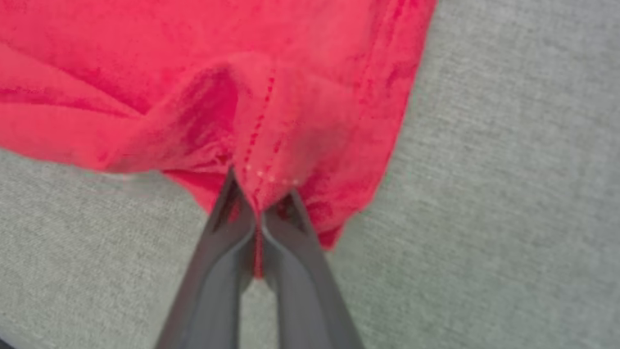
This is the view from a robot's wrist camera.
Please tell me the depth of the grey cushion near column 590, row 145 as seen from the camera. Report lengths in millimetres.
140

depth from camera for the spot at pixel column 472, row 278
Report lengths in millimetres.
134

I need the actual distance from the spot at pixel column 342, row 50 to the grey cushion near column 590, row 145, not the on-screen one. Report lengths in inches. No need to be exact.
3

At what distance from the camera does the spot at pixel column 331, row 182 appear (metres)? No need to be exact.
0.13

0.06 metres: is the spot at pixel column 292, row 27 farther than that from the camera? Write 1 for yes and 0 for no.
1

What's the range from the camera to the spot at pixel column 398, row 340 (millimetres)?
132

